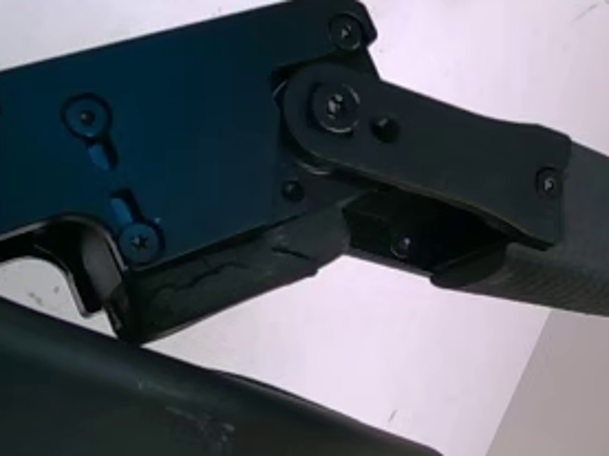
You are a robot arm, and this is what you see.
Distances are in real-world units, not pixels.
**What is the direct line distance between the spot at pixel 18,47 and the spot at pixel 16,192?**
21.5 cm

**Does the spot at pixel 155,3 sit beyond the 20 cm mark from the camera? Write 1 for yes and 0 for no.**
1

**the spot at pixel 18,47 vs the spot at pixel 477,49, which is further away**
the spot at pixel 477,49

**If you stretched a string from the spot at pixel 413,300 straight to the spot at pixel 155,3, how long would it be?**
30.2 cm

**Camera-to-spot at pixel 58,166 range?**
8.0 cm

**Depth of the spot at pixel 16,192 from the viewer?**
7.9 cm

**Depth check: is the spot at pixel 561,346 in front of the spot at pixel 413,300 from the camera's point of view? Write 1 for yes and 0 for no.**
0

